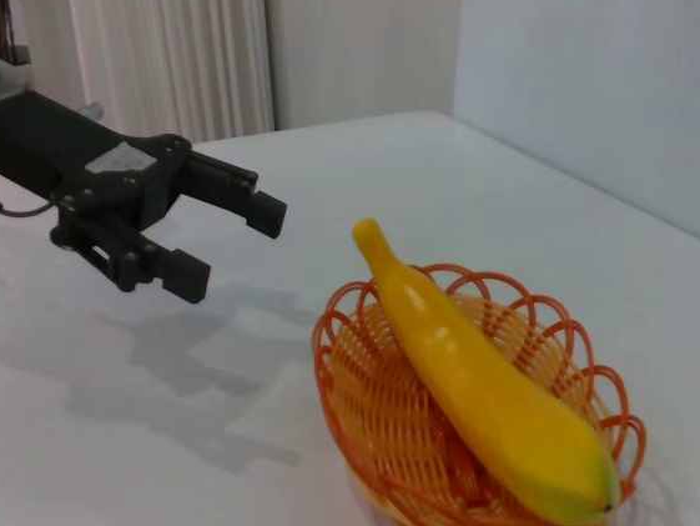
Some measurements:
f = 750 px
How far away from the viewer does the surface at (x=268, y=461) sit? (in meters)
Approximately 0.341m.
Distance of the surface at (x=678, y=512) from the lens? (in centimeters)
Approximately 31.2cm.
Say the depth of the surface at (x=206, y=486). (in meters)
Approximately 0.329m.
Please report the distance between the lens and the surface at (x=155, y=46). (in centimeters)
Approximately 163.4cm.
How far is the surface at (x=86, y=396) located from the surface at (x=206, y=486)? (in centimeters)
Approximately 9.7cm.
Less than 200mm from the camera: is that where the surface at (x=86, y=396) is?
No.
